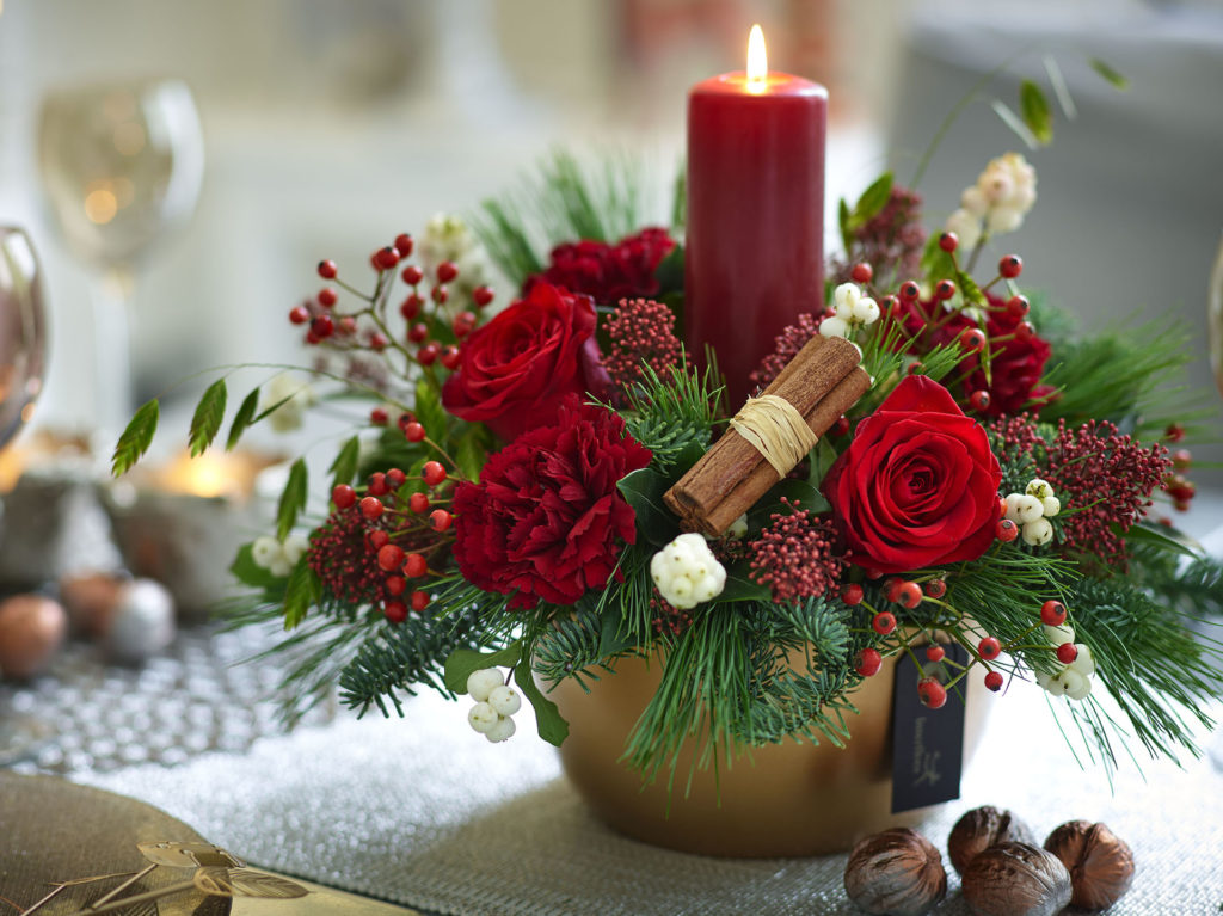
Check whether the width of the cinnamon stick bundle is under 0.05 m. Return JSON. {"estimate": true}
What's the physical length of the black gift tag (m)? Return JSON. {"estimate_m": 0.063}
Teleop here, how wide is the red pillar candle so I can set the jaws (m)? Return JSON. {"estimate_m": 0.054}
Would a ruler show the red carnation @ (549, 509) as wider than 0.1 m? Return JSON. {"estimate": false}
